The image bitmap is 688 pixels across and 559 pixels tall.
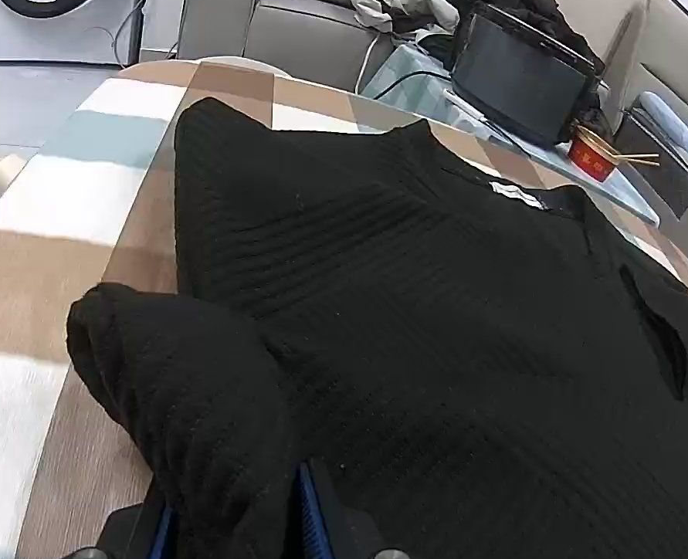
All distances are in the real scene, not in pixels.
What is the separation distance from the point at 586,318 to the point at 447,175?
0.15m

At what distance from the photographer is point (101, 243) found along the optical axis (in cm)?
21.2

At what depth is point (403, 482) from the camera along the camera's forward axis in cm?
16.3

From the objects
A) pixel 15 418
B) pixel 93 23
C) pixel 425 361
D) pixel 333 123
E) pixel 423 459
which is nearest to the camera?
pixel 15 418

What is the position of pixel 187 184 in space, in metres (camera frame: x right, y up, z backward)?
(-0.076, 0.049, -0.228)

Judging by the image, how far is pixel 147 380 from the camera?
0.12 metres

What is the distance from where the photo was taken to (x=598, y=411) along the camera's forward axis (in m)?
0.25

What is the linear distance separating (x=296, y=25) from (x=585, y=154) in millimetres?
900

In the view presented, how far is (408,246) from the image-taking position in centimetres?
27.4

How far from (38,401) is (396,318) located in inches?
6.26

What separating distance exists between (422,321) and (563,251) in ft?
0.68

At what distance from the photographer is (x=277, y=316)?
0.19m

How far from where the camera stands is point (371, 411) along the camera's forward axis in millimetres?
178

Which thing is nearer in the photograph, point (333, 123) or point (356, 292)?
point (356, 292)

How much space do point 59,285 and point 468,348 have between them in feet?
0.64

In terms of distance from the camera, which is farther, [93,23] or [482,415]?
[93,23]

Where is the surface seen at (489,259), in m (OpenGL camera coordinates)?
(0.096, 0.016, -0.306)

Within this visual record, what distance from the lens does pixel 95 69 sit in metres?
1.60

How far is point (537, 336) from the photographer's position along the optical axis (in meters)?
0.27

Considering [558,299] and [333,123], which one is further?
[333,123]

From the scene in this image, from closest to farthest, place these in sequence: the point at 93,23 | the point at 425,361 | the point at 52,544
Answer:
the point at 52,544 < the point at 425,361 < the point at 93,23

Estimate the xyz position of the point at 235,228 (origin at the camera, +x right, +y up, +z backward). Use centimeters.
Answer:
(-5.0, 2.5, -22.4)

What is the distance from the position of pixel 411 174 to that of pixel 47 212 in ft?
0.79
